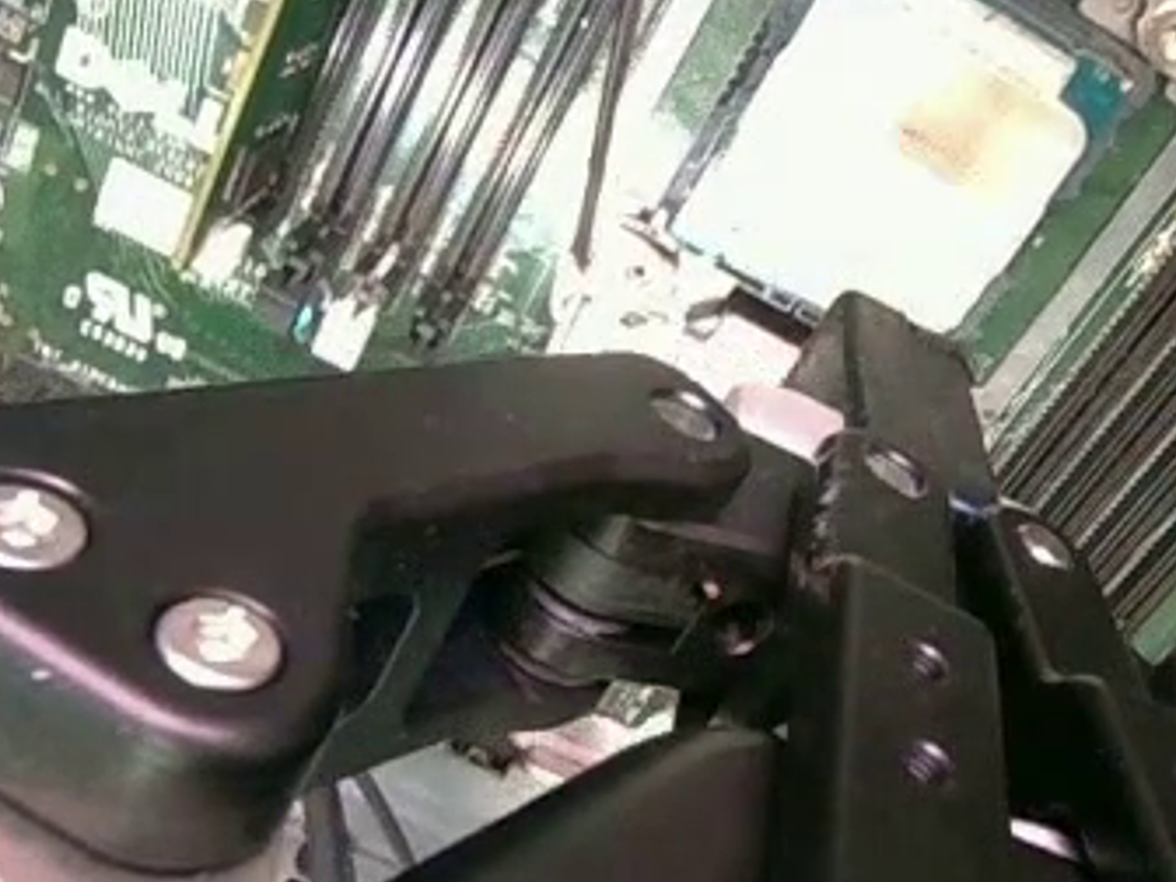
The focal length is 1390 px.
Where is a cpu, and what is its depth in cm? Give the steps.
Location: (894, 152)
Opposite edges: (804, 302), (988, 13)
Size in the image = sqrt((988 - 804)^2 + (302 - 13)^2) = 343 px
Actual size ≈ 5.0 cm
Depth = focal length * actual size / size in the image = 1390 * 5.0 / 343 = 20.3 cm
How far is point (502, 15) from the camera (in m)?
0.197
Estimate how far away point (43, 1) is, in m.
0.202
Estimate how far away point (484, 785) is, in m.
0.294
